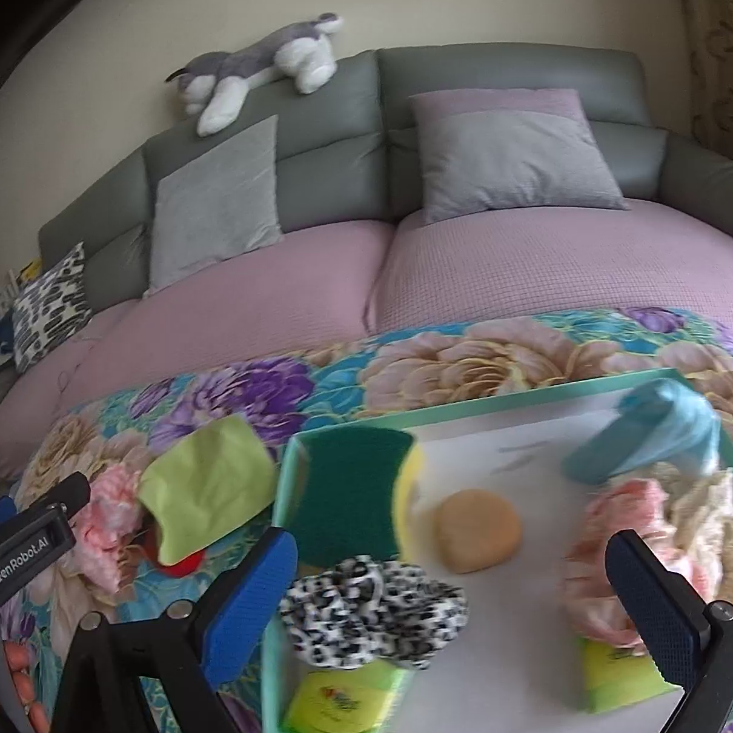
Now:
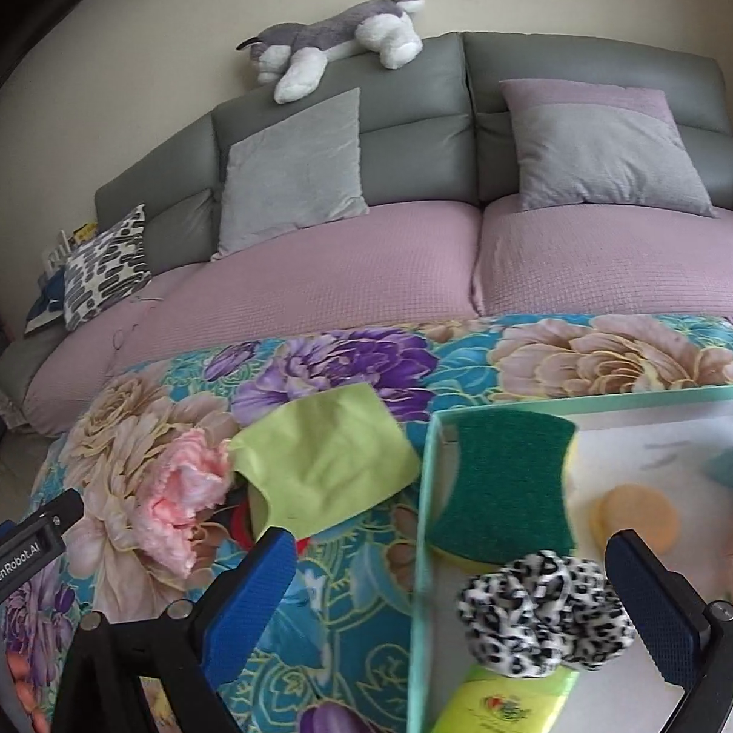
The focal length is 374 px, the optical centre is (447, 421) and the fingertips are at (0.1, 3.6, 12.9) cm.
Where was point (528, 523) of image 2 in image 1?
[358, 530]
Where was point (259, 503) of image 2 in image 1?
[158, 525]
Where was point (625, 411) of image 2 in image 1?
[474, 417]
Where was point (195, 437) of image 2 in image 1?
[117, 470]
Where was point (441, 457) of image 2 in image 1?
[298, 475]
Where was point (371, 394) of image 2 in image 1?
[244, 423]
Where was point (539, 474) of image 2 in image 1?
[372, 484]
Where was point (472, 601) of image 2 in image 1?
[292, 599]
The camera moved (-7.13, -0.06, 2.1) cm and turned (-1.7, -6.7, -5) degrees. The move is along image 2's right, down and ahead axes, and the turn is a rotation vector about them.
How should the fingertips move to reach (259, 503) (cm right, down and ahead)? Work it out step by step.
Match in image 1: (158, 525)
Lens distortion: too large to triangulate
Depth ≈ 20.6 cm
Right of the camera ≈ -11.6 cm
Down from the camera ≈ 5.0 cm
Offset = (right, down, depth) − fingertips = (-11.6, 5.0, 20.6) − (0.1, 3.6, 12.9) = (-11.7, 1.4, 7.7) cm
If I closed now, would that point be between the fingertips? no
